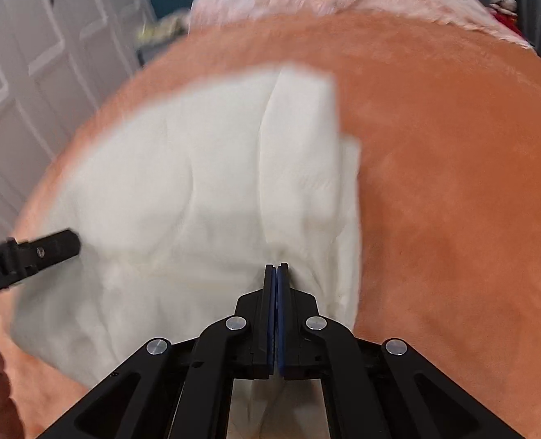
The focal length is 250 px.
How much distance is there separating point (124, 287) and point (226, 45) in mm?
734

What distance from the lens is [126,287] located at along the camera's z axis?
0.16 metres

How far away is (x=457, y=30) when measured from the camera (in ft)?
1.88

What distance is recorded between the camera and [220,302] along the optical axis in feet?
0.47

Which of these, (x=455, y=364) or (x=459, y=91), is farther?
(x=459, y=91)

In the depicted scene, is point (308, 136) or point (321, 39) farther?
point (321, 39)

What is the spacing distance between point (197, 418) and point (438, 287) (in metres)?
0.17

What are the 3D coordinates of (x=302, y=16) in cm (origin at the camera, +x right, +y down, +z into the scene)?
(11.6, -78.7, 75.1)

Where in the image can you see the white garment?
(205,180)

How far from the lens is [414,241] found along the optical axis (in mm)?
176

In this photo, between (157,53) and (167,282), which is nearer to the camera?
(167,282)

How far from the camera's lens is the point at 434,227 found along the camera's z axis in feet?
0.58

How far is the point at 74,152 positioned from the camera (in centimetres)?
40.9

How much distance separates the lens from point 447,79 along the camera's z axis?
1.056ft

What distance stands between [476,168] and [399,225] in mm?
132

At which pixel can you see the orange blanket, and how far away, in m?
(463, 180), 0.198 m

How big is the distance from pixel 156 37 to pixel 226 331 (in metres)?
1.81

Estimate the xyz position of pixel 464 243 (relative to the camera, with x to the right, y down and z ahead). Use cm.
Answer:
(15.8, 2.1, 16.3)

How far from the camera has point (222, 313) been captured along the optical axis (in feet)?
0.46
